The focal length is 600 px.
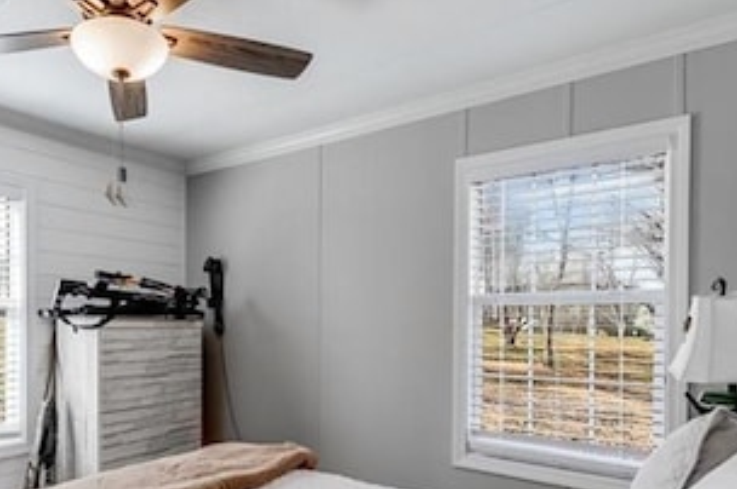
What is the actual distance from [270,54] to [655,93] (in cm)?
165

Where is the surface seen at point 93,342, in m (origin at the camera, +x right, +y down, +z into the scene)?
(-1.47, 0.52, 2.94)

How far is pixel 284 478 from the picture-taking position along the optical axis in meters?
2.02

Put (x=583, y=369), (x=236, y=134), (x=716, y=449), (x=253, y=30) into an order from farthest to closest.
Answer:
(x=236, y=134) > (x=583, y=369) > (x=253, y=30) > (x=716, y=449)

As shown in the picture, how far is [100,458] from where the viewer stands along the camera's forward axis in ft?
9.29

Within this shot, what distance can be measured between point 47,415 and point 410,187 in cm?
233

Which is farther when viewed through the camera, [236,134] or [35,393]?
[236,134]

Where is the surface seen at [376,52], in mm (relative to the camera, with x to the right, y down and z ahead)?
(-9, -793, 2716)

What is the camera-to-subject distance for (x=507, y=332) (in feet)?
10.1

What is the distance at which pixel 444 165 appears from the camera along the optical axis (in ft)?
10.7

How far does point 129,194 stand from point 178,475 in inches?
93.9

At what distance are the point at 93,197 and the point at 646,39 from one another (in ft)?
9.31

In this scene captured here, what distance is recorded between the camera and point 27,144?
3.10 metres

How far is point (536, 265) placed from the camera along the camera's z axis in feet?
9.95

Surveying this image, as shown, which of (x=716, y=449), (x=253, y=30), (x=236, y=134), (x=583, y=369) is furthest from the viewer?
(x=236, y=134)

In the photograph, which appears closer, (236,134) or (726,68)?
(726,68)

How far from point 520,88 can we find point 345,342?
60.2 inches

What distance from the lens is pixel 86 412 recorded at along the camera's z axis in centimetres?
291

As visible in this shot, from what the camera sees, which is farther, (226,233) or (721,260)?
(226,233)

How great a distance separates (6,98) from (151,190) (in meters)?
1.17

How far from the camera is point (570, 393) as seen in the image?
291 cm

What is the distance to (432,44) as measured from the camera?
2700 mm

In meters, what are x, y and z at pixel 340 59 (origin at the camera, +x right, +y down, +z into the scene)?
(-0.16, -0.78, 2.75)
